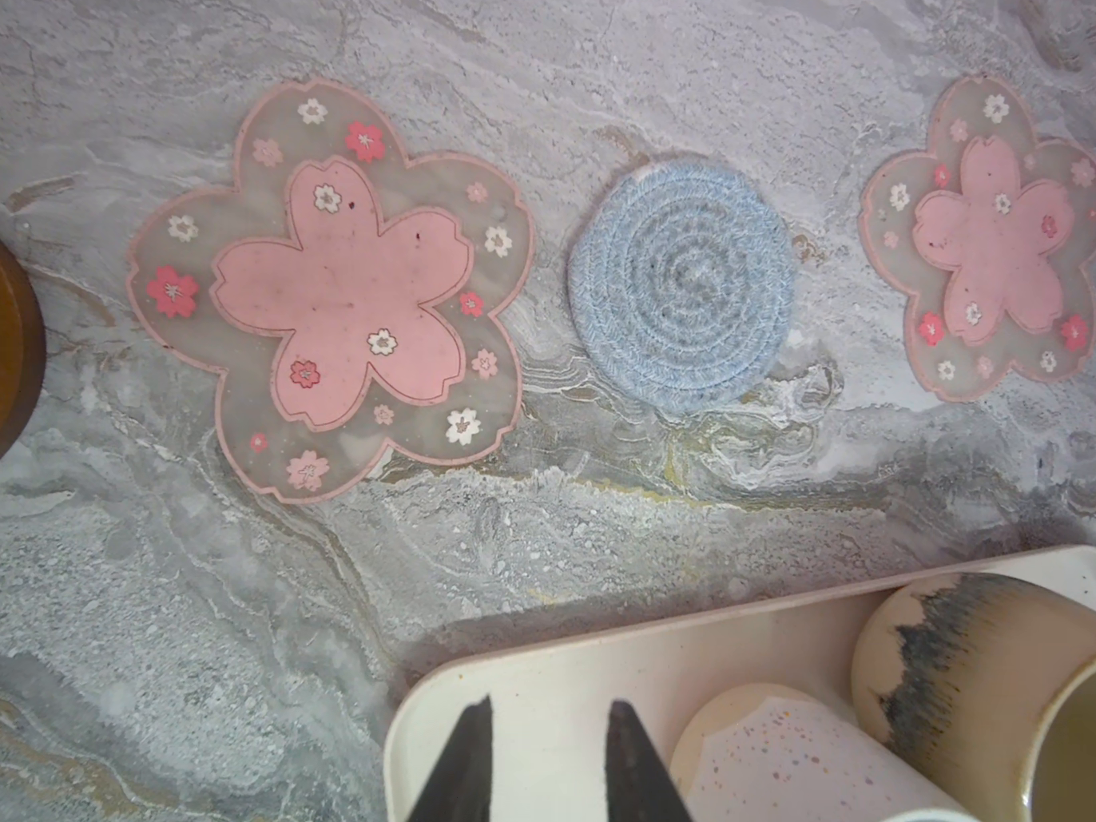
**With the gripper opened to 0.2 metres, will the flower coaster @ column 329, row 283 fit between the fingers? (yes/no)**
yes

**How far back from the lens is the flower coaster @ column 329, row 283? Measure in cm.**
21.5

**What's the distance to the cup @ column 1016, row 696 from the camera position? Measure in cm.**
17.9

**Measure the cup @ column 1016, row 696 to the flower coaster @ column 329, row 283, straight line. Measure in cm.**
28.3

